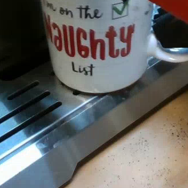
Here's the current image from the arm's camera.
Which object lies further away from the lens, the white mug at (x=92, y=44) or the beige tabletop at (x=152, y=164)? My answer is the beige tabletop.
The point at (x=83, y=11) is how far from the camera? Maybe 21.0 centimetres.
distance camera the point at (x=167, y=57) 25.6 centimetres or so.
